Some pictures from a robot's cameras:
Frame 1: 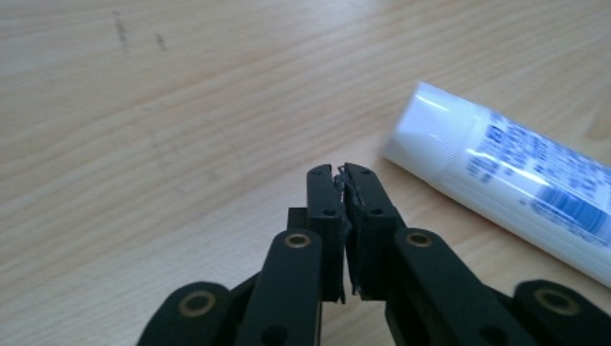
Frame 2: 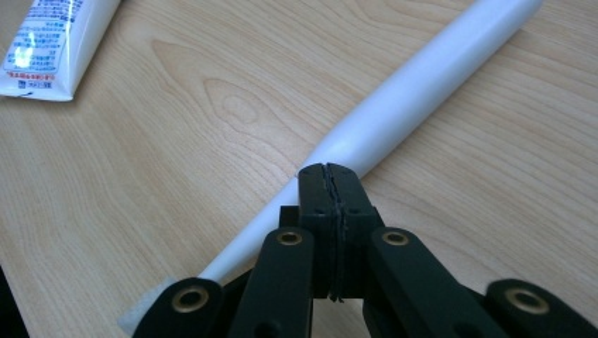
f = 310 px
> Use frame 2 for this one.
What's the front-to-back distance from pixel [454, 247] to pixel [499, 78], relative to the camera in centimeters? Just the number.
3.2
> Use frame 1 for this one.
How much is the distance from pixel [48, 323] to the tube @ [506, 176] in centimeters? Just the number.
18.6
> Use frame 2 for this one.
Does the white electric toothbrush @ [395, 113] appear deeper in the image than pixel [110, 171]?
no
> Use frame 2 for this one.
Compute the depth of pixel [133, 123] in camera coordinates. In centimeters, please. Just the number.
16.9
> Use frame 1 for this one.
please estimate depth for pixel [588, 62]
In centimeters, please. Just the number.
19.0
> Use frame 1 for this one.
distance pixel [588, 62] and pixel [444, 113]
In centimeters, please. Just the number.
14.3
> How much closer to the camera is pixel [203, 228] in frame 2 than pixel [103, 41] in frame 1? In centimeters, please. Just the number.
5.5
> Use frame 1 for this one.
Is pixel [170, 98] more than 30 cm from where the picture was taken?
no
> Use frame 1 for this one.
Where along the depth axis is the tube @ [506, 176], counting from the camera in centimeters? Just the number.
11.7
